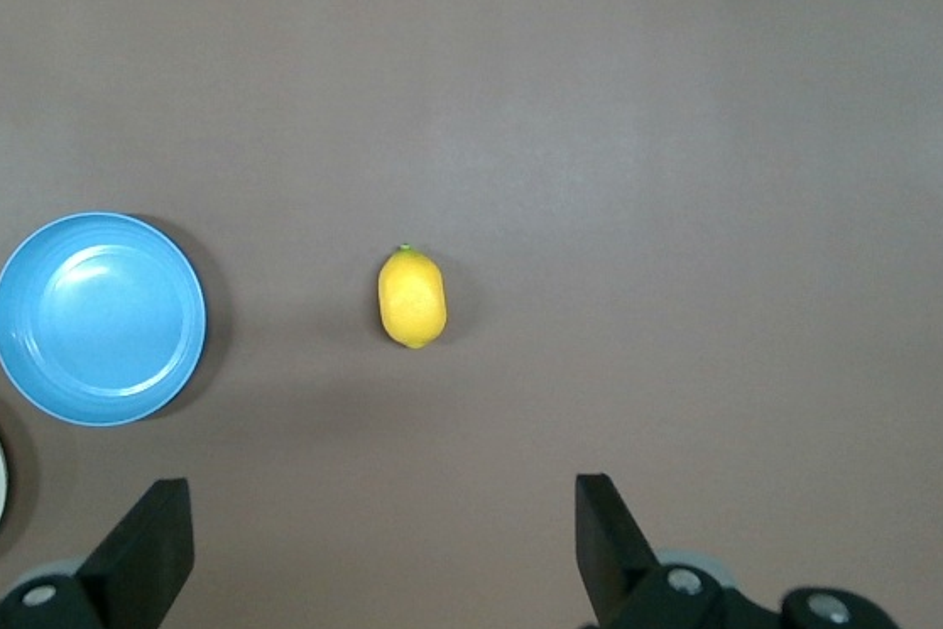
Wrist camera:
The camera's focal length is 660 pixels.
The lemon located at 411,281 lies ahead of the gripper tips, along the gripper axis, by 40.2 centimetres.
